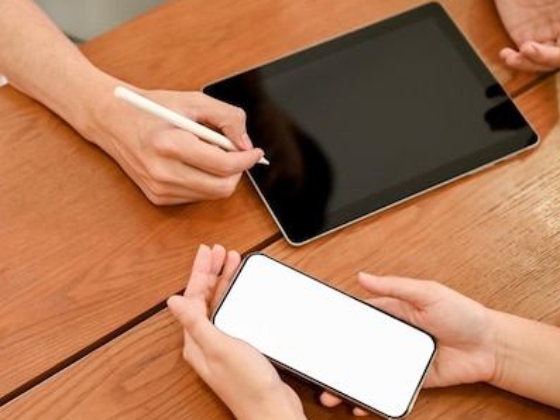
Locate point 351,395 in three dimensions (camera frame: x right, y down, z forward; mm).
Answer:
(65, 168, 714)

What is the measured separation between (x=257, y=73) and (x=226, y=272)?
25cm

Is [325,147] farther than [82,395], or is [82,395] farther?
[325,147]

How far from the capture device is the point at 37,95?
86cm

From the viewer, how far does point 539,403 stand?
2.46 ft

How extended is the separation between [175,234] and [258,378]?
19 centimetres

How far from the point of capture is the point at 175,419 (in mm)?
709

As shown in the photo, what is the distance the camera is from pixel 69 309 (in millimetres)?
752

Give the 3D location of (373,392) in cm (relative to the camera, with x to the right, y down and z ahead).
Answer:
(8, 17, 72)

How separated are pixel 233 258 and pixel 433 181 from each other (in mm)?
235

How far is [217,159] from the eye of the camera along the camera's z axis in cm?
78

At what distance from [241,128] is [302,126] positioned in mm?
74

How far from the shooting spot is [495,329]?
0.76 metres

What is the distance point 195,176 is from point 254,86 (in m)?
0.15

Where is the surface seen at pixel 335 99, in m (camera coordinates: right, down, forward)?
(0.06, -0.12, 0.88)

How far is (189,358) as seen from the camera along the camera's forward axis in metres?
0.72

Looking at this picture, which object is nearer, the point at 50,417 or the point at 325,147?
the point at 50,417

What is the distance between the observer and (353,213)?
0.82 m

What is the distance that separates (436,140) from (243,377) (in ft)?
1.15

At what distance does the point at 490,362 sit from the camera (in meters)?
0.74
